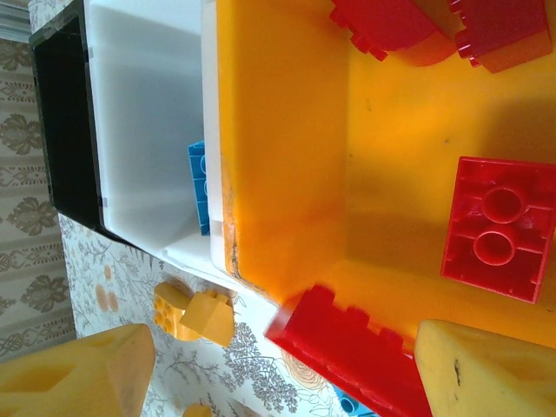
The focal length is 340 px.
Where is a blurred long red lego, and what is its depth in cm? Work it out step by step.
Location: (347, 347)
Opposite edges: (338, 387), (381, 325)
Size in the image = √((381 - 338)² + (387 - 325)²) = 75 px
Actual size ≈ 3.0 cm
Distance from the camera = focal length × actual size / size in the image = 340 × 3.0 / 75 = 13.6 cm
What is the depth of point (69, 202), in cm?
29.5
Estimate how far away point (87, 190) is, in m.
0.304
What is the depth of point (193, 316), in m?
0.264
